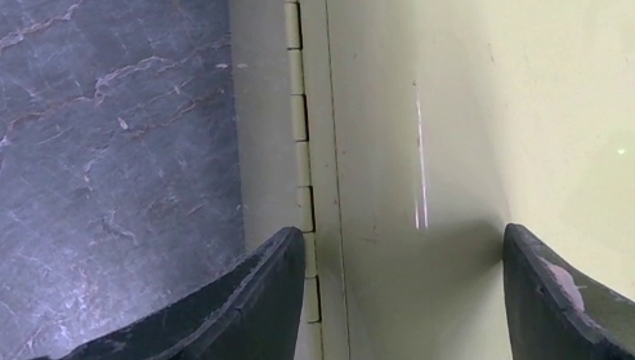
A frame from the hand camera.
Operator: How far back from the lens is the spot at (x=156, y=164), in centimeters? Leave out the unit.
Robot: 31.4
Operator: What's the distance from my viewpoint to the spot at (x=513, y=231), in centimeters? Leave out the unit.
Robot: 12.8
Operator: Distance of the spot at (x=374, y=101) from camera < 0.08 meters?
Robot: Nope
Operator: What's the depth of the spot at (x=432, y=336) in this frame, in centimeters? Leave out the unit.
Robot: 13.5
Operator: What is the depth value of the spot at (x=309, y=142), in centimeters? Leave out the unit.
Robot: 15.2
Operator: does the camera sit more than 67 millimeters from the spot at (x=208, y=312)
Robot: Yep
